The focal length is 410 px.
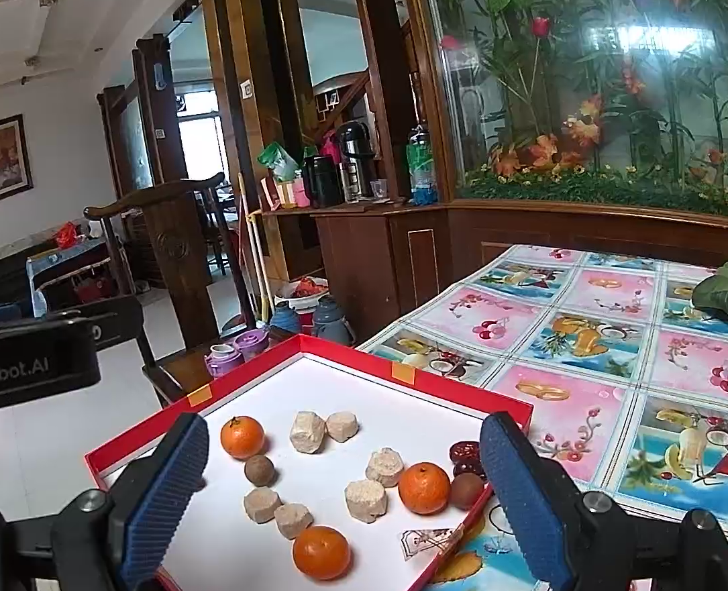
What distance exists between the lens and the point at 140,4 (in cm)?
264.1

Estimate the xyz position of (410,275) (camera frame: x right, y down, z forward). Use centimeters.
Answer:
(19.1, -8.3, 169.7)

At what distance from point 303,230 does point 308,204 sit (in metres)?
0.40

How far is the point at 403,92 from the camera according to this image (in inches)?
64.07

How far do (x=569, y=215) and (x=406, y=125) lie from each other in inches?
31.35

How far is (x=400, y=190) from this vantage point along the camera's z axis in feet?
5.58

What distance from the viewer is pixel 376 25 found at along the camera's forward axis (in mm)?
1489

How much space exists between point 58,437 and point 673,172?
2.84 meters

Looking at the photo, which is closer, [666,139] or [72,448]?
[666,139]

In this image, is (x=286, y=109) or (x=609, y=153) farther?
(x=286, y=109)

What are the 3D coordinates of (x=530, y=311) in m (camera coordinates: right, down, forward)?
(0.218, 0.020, 0.511)

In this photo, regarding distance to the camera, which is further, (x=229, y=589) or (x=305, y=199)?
(x=305, y=199)

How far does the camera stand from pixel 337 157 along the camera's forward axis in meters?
1.98

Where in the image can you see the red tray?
[508, 404]

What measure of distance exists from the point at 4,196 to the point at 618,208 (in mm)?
5393

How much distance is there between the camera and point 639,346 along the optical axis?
387 mm

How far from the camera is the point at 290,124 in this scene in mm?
2158

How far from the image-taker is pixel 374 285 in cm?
177.6
